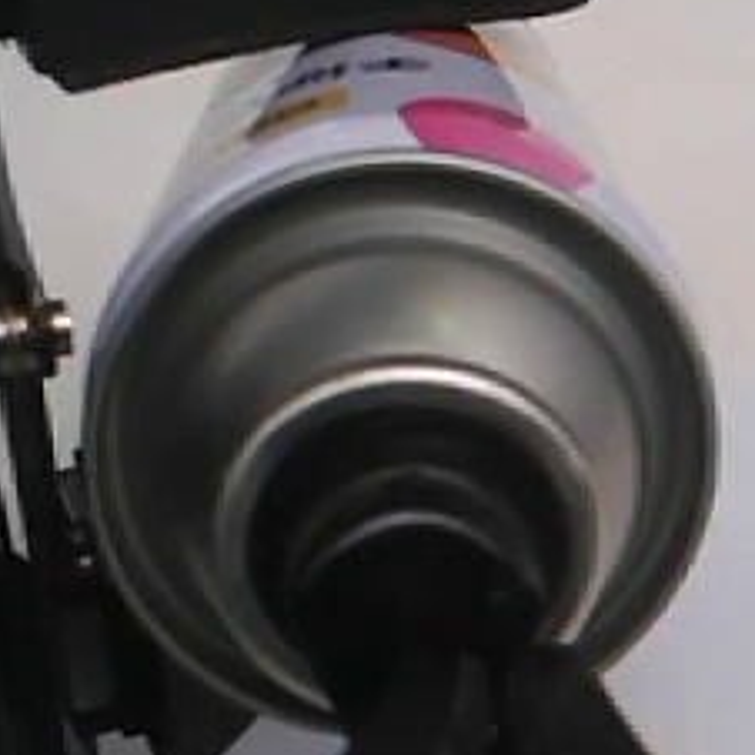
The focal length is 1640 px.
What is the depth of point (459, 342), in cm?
14.1
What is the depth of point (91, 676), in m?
0.214
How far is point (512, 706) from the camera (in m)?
0.104
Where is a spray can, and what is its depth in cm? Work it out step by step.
Position in the image: (392, 232)
Opposite edges: (85, 430), (684, 307)
Apparent span = √((684 - 85)² + (430 - 307)²) = 611 px
Physical span ≈ 5.5 cm
Distance = focal length · physical span / apparent span = 1640 · 5.5 / 611 = 14.8 cm
